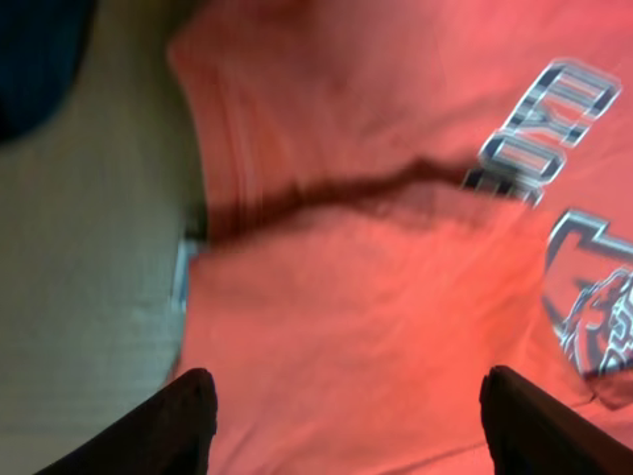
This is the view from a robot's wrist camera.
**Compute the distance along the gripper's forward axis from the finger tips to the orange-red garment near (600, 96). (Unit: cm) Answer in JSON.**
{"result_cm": 14.8}

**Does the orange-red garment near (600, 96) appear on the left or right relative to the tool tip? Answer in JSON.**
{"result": "right"}

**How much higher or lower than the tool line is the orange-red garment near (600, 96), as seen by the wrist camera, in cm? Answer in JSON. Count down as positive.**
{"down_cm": -4.3}

